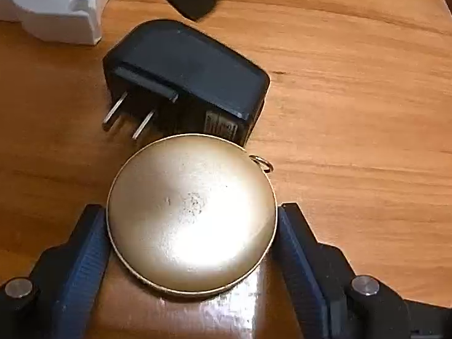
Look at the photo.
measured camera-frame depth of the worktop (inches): 7.3
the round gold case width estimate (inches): 2.0
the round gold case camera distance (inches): 4.3
